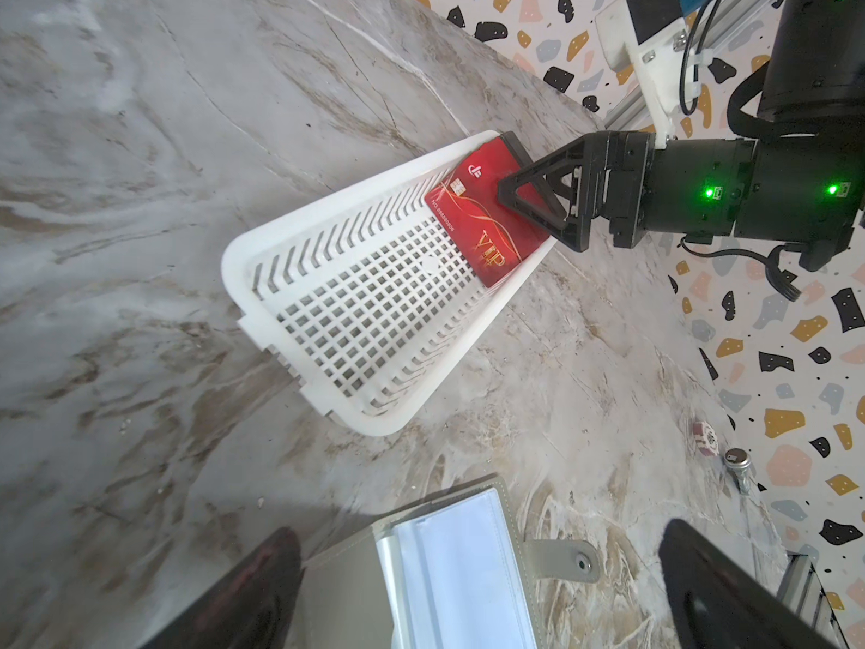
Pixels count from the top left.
Operator: After a left-right flip of the image, is the small chip at [705, 434] to the left or right of the red credit cards at [471, 222]?
Robot: left
Operator: Suppose the small chip at [705, 434] gets carried past the red credit cards at [471, 222] to its far side. Would it go right or left across the image?
Robot: left
Operator: If a depth cutoff kept only the closer of the red credit cards at [471, 222] and the small chip at [705, 434], would the red credit cards at [471, 222] be kept?
Robot: yes
Operator: Would an on-camera flash light the small chip at [705, 434] more strongly than the red credit cards at [471, 222]?
Robot: no
